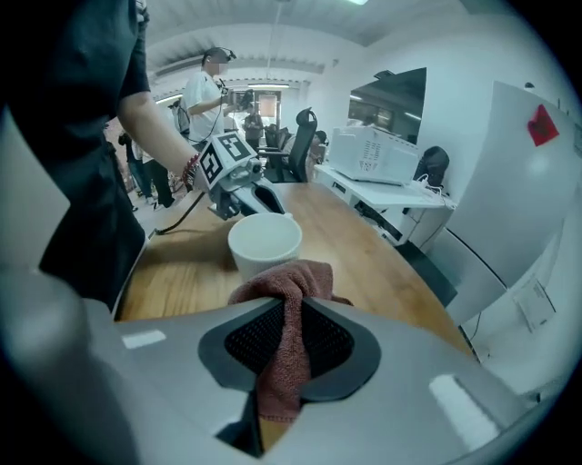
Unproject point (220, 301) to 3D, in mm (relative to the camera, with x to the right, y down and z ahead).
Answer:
(-110, 109, 184)

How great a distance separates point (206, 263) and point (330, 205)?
0.41 metres

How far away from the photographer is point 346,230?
35.5cm

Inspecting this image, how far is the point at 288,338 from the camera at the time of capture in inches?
3.77

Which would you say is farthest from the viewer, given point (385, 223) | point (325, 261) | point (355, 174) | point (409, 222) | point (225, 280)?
point (385, 223)

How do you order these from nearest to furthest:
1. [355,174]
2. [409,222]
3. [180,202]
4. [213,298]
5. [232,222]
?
[213,298], [232,222], [180,202], [355,174], [409,222]

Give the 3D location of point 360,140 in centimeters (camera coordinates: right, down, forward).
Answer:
(31.1, -41.0, 51.6)

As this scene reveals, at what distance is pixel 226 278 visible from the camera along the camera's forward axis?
218 millimetres

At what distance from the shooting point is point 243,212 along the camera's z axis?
23.2cm

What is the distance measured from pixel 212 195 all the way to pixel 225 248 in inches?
4.41

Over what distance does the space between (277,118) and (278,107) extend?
0.42 metres

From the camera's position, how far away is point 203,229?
31.9cm

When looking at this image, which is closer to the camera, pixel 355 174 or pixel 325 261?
pixel 325 261

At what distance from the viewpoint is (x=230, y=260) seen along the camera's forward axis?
25.1 centimetres

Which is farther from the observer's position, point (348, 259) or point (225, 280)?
point (348, 259)

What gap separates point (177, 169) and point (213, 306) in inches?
10.59

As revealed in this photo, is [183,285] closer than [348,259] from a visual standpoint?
Yes

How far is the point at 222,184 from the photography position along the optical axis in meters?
0.20

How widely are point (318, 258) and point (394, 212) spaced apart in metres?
1.77

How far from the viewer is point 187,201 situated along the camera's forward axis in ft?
1.46

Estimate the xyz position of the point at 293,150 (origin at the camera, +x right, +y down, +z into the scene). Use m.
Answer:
(0.017, -0.925, 1.440)

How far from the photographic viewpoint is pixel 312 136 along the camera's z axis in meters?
1.06

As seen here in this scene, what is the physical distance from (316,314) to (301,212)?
34.4 centimetres
